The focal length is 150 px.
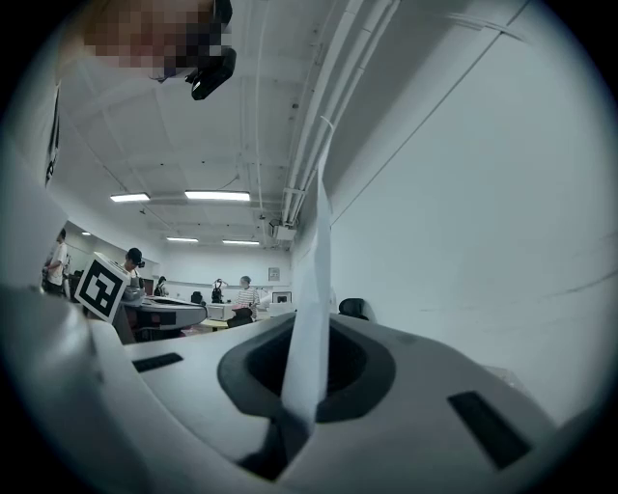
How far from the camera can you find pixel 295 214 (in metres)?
3.07

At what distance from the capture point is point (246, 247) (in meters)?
5.93

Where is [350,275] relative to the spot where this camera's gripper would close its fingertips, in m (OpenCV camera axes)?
(0.435, 0.302, 1.445)

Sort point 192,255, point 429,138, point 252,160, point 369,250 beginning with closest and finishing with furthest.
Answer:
1. point 429,138
2. point 369,250
3. point 252,160
4. point 192,255

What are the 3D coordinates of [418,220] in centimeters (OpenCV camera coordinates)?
(64.4, -13.5, 75.6)

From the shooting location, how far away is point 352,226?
1517 millimetres

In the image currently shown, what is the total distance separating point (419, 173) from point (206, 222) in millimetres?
5656

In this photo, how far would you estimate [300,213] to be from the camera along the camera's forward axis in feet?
13.56

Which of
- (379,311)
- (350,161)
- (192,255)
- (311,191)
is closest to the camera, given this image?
(379,311)

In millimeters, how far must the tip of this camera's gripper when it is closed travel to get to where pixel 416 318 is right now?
976

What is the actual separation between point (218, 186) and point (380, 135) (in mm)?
3604

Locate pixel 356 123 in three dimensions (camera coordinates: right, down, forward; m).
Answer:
(0.519, -1.351, 1.347)

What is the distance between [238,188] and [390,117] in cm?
346.6

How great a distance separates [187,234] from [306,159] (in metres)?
5.92

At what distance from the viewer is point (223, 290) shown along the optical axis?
527.6 centimetres

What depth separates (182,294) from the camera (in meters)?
4.95

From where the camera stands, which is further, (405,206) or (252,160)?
(252,160)

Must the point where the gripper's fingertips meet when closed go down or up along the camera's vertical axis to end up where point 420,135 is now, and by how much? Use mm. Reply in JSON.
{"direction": "up", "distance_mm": 725}

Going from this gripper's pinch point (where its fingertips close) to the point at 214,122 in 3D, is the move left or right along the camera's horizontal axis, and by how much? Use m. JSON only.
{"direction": "left", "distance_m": 1.575}

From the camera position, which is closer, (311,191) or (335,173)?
(335,173)

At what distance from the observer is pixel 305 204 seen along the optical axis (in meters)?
3.60

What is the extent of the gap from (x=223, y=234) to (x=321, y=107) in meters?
5.46

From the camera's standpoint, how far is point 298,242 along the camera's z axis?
4423 mm

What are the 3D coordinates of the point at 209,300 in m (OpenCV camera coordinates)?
(-4.254, 2.407, 5.164)

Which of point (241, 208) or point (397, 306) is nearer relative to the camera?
point (397, 306)

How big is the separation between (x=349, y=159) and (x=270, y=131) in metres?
1.58

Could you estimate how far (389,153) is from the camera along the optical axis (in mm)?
949
